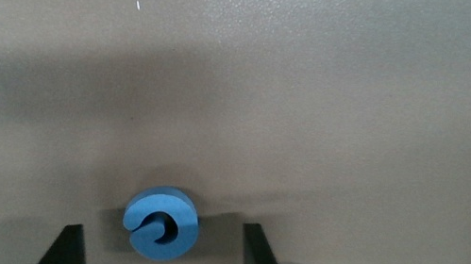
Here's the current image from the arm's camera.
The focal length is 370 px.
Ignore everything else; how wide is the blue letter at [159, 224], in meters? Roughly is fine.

approx. 0.03 meters

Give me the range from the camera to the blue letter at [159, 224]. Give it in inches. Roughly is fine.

approx. 6 inches

